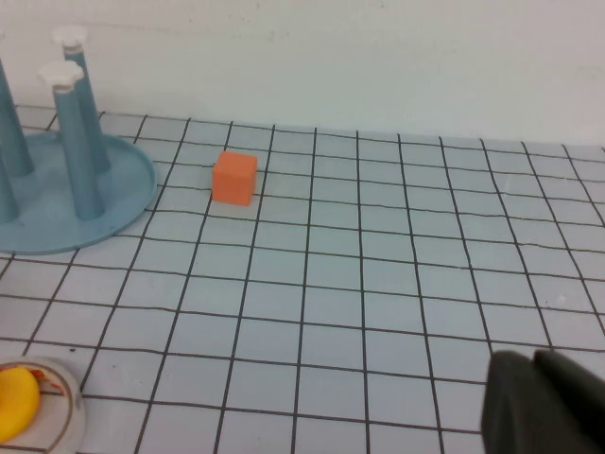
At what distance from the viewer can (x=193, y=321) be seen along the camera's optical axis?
439mm

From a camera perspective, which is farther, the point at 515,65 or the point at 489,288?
the point at 515,65

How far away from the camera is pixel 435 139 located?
2.188 feet

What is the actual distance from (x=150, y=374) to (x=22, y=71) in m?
0.411

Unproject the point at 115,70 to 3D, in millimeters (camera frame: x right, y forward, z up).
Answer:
(-196, 628, 180)

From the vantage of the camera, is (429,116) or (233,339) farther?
(429,116)

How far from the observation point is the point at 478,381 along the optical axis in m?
0.420

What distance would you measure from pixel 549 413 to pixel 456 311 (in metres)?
0.395

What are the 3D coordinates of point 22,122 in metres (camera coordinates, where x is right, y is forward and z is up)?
(-0.296, 0.625, 0.122)

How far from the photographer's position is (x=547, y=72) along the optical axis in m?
0.624

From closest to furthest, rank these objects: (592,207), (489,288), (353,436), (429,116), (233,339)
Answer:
(353,436) → (233,339) → (489,288) → (592,207) → (429,116)

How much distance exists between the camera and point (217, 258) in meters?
0.492

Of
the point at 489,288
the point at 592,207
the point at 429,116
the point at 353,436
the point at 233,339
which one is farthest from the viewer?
the point at 429,116

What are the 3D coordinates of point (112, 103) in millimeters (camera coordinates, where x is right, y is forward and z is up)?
(-208, 654, 150)

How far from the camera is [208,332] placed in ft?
1.416

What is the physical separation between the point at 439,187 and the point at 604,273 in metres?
0.173

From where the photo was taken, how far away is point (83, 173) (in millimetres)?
483

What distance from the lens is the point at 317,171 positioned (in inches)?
23.63

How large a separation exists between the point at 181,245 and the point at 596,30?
0.474 meters

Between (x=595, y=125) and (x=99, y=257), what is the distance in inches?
22.14

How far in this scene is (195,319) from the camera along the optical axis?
1.443ft

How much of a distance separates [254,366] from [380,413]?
94 millimetres

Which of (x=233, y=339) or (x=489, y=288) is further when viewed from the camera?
(x=489, y=288)
